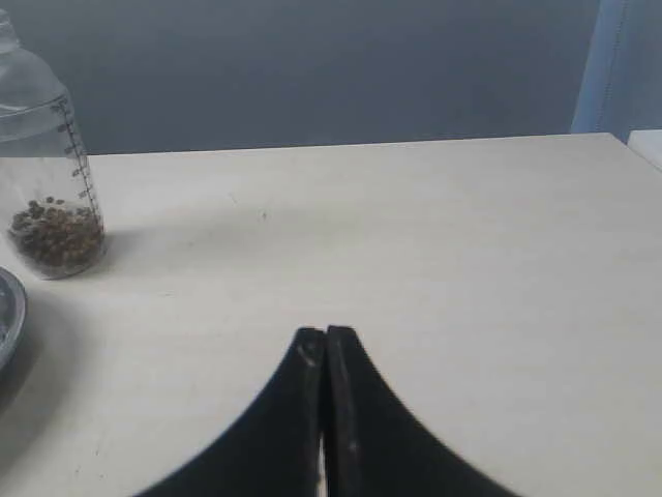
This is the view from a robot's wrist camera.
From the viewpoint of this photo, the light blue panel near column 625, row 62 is 836 millimeters away.
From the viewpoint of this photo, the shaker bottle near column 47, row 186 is 389 millimeters away.
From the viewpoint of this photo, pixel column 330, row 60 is 869 millimeters away.
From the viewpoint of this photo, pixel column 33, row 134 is 366 millimeters away.
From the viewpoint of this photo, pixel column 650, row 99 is 773 millimeters away.
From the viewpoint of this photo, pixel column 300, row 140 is 954 millimeters away.
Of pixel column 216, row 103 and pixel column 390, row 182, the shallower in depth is pixel column 390, row 182.
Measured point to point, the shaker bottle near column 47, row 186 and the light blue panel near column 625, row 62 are 859 millimeters apart.
